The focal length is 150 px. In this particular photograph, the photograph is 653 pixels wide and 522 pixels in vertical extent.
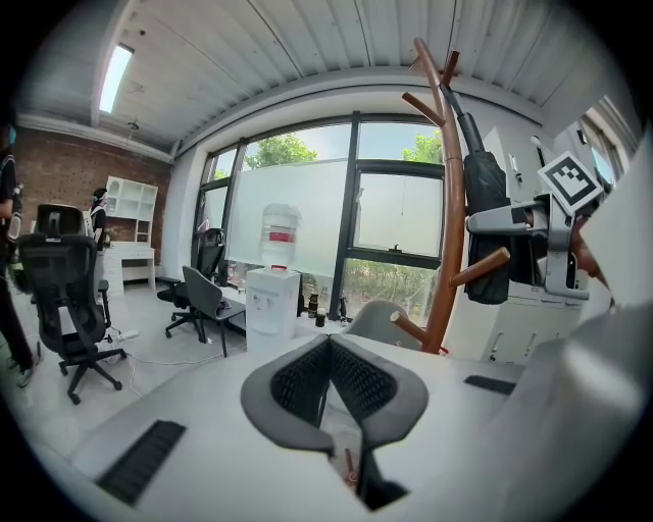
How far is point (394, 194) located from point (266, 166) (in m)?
1.551

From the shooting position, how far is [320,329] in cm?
124.1

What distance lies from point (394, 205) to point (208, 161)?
10.028ft

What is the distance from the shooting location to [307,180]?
1.506m

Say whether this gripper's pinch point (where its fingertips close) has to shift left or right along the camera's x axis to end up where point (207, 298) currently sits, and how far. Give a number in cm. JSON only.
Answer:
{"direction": "left", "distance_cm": 90.8}

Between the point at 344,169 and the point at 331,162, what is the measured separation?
0.175 metres

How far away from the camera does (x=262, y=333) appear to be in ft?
3.223

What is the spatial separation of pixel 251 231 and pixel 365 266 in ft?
4.608

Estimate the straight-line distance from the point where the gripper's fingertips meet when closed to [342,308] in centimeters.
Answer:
137.9

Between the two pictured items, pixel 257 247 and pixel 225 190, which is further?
pixel 225 190

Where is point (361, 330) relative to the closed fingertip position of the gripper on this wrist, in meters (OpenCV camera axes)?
(0.190, 0.347, 0.714)

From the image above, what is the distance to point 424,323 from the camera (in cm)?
124.2

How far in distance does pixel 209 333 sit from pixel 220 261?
3.250 feet

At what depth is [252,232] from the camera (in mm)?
1769

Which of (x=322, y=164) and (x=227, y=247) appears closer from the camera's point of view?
(x=322, y=164)

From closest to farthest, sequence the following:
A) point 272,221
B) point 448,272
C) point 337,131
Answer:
point 448,272 → point 272,221 → point 337,131

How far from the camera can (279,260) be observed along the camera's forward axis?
99.7cm

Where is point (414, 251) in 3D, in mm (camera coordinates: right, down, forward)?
(756, -83, 1225)

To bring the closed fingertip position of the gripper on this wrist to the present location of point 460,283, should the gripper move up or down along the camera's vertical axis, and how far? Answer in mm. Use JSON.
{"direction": "up", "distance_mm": 20}

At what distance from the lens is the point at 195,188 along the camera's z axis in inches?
78.09

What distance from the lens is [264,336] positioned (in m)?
0.982

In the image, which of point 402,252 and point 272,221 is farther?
point 402,252

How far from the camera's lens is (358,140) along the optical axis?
4.232ft

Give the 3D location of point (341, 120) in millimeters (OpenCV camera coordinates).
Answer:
(156, -1543, 1343)

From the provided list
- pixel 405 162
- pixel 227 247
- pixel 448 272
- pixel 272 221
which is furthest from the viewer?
pixel 227 247

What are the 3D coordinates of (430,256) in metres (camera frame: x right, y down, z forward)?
(0.884, -0.039, 1.181)

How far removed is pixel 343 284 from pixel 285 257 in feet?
2.126
